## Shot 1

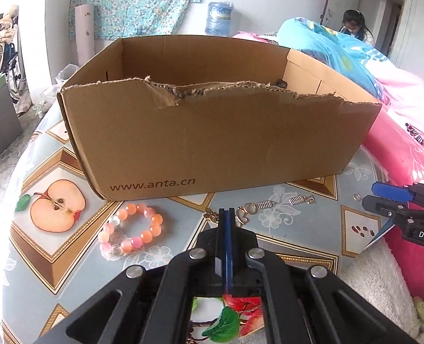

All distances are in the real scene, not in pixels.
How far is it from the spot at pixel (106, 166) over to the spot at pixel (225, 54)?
~269 mm.

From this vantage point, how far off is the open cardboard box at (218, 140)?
~147 mm.

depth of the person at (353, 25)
~1039 mm.

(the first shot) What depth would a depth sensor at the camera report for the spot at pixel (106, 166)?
~142 mm.

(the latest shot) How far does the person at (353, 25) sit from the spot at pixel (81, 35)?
~2472 mm.

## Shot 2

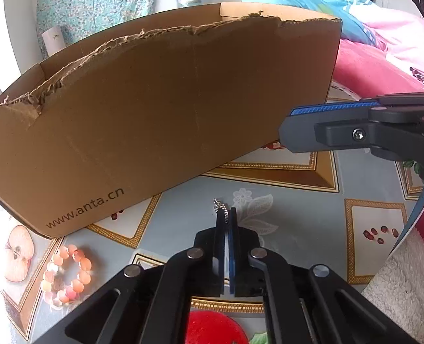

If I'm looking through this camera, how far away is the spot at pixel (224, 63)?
~99 mm.

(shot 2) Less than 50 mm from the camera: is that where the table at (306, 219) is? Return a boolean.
False

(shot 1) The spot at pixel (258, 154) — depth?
~169 mm.

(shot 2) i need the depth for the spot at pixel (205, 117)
~121 mm.

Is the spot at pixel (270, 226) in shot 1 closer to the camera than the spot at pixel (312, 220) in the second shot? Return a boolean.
False

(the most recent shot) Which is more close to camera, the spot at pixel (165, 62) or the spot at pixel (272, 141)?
The spot at pixel (165, 62).

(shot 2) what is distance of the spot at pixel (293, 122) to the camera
~86 mm.

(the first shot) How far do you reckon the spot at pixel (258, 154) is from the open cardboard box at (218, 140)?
~42 mm.

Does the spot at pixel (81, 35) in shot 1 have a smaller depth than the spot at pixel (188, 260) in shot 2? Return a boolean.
False

